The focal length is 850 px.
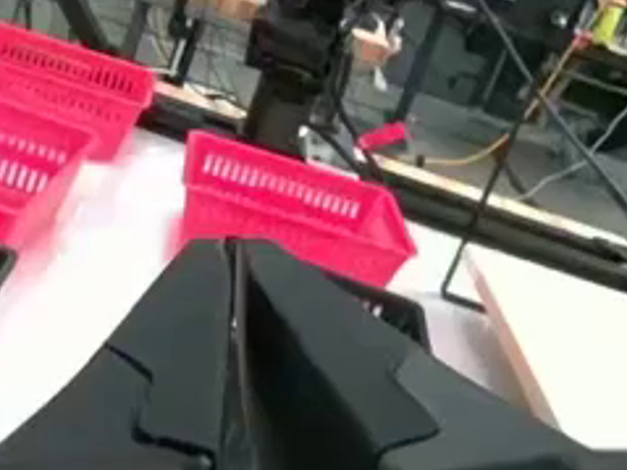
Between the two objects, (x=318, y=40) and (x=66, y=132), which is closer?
(x=66, y=132)

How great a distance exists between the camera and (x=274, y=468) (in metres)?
0.090

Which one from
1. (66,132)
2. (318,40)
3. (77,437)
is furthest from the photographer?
(318,40)

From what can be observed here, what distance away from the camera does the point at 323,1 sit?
0.692 meters

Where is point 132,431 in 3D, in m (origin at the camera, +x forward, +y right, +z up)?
(0.061, -0.013, -0.014)

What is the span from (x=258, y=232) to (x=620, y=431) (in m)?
0.220

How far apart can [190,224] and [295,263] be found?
0.449 meters

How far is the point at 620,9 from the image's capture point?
12.100 ft

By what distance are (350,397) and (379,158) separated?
2.540 ft

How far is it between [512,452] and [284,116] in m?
0.694

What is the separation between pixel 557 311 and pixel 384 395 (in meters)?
0.531

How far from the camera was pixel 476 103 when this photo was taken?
168.89 inches

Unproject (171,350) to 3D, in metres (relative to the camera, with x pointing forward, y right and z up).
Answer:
(0.075, -0.012, -0.010)

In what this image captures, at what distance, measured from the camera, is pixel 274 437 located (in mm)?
89

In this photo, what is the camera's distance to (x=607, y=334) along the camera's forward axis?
0.581 meters

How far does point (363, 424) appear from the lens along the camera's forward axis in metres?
0.066

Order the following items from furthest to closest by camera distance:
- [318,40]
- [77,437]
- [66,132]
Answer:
[318,40]
[66,132]
[77,437]

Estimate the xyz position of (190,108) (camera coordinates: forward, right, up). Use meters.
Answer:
(0.793, -0.117, 0.119)

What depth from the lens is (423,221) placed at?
77.1cm

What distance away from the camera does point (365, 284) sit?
0.500 metres

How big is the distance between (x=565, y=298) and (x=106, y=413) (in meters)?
0.579

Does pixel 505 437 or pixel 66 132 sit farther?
pixel 66 132
